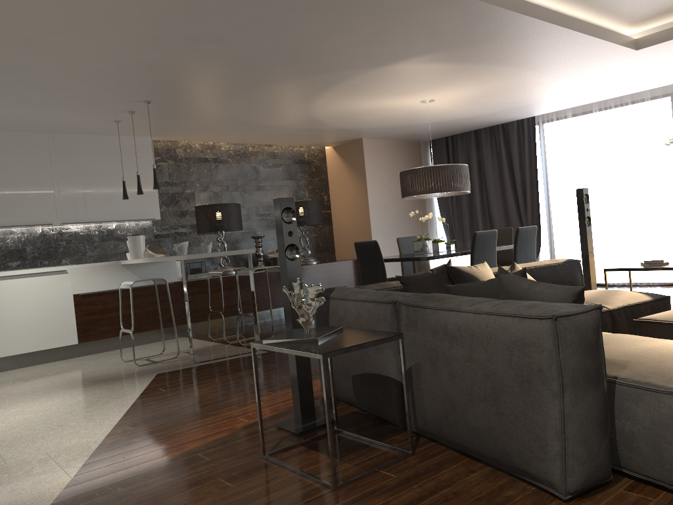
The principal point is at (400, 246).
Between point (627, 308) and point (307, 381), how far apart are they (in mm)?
2211

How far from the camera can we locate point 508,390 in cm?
221

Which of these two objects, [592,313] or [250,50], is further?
[250,50]

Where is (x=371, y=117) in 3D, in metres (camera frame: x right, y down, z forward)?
(-0.36, -1.62, 7.26)

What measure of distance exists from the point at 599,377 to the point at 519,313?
364 millimetres

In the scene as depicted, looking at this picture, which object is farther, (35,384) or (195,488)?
(35,384)

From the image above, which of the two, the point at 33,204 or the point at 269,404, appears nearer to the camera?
the point at 269,404

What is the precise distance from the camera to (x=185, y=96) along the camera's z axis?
18.1ft

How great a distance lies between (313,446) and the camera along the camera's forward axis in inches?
113

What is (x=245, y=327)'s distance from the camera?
7.45m

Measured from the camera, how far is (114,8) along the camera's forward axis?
343 centimetres

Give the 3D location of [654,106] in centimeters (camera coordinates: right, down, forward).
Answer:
(333, -184, 757)

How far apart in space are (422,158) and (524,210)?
2.00 m

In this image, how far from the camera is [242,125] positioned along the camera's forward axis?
23.2ft

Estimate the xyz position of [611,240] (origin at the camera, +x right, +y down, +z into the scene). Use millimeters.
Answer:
(2963, -90, 8100)

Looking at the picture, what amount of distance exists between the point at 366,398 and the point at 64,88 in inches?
150

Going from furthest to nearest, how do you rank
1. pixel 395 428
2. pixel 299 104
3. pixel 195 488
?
pixel 299 104 > pixel 395 428 > pixel 195 488

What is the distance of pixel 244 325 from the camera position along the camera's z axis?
7581 mm

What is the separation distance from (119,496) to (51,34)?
293cm

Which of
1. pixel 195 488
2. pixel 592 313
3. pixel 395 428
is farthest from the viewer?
pixel 395 428

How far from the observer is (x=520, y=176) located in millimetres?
8764

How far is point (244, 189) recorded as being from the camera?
8.41 metres

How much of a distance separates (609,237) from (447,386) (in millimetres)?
6252
